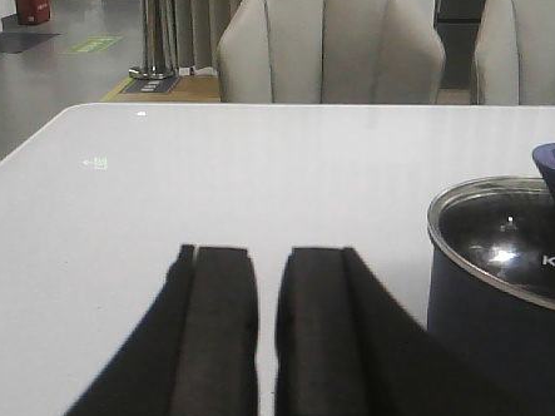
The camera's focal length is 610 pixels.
> Depth estimate for the pot at (544,342), please. In mm, please. Use a full sentence.
The camera is separated from the pot at (544,342) by 328 mm.
> what depth is the spot at pixel (296,252) at
In mm, please. Use a full sentence.
The camera's distance to the spot at pixel (296,252) comes out to 112 mm.
> Find the depth of the spot at pixel (510,118). In mm, please. Use a full sentence.
From the viewpoint of this photo, the spot at pixel (510,118) is 866 mm away.
